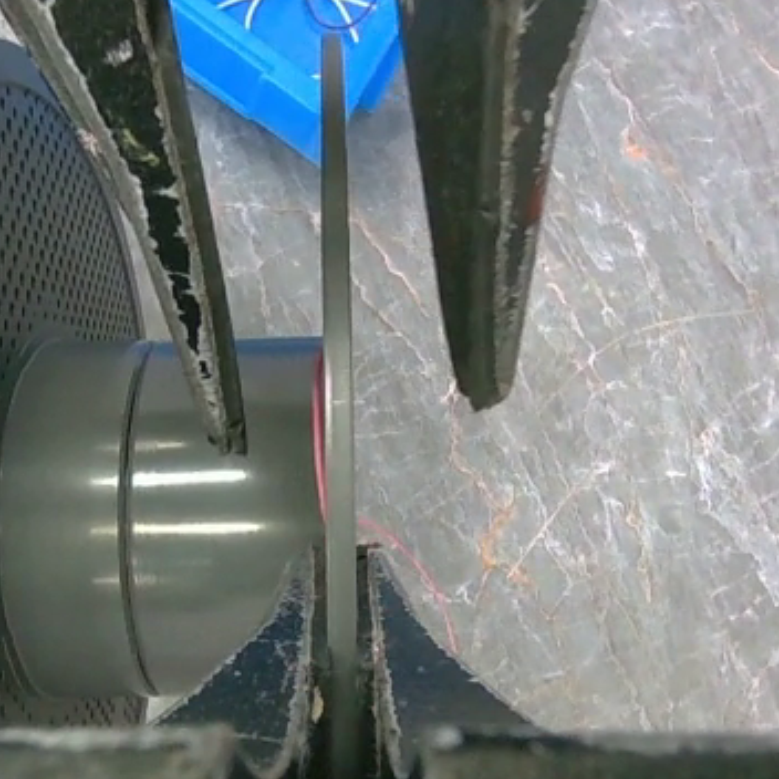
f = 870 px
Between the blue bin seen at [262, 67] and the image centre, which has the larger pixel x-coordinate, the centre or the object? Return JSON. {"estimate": "the centre"}
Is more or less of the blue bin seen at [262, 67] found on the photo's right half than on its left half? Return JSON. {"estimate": "less"}
